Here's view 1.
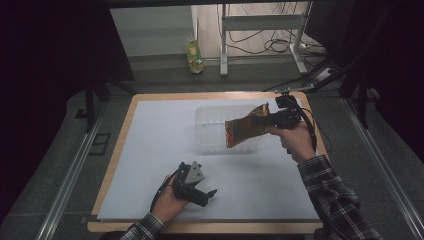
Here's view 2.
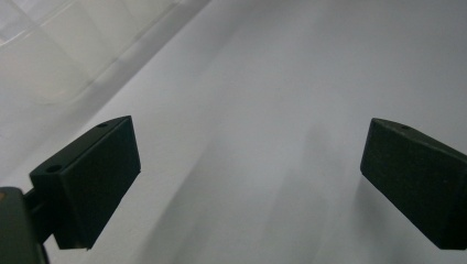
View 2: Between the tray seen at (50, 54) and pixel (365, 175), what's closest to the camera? pixel (365, 175)
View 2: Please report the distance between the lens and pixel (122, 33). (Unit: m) 0.171 m
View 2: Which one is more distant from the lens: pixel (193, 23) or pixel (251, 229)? pixel (193, 23)
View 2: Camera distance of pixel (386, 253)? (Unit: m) 0.103 m
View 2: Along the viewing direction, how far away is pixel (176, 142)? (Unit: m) 0.139 m
